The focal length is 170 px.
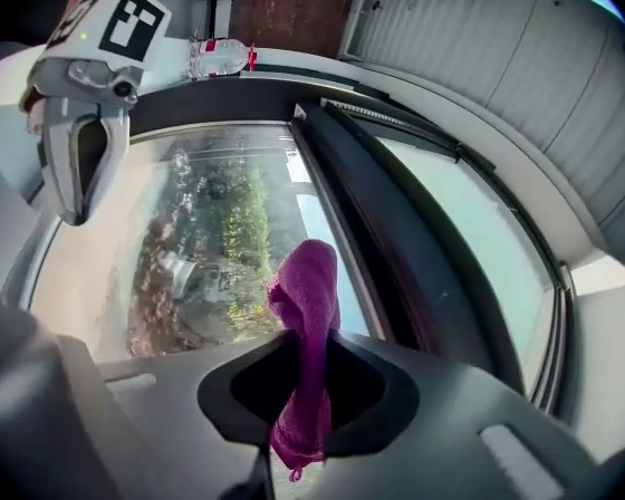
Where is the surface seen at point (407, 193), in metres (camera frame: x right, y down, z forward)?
(0.133, -0.079, 0.212)

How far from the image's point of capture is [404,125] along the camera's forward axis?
1.640 feet

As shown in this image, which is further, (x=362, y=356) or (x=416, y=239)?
(x=416, y=239)

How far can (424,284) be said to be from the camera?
16.2 cm

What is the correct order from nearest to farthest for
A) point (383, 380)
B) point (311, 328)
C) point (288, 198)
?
point (383, 380) < point (311, 328) < point (288, 198)

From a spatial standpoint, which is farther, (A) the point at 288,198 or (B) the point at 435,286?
(A) the point at 288,198

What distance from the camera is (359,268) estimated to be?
0.716 ft

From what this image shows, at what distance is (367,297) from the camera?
0.202m

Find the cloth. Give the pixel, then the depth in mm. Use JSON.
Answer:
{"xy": [307, 325], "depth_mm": 96}

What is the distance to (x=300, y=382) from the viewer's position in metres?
0.089

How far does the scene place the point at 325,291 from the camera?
4.37 inches

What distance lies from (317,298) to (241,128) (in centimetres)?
54.2

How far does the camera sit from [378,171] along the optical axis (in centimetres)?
24.3

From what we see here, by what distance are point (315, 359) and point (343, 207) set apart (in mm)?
221

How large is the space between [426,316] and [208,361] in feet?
0.624

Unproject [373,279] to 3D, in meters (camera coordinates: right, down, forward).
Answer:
(0.075, 0.036, 0.200)

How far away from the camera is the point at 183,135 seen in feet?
1.221

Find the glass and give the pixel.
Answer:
(205, 234)

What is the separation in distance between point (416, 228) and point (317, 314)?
16.8 cm
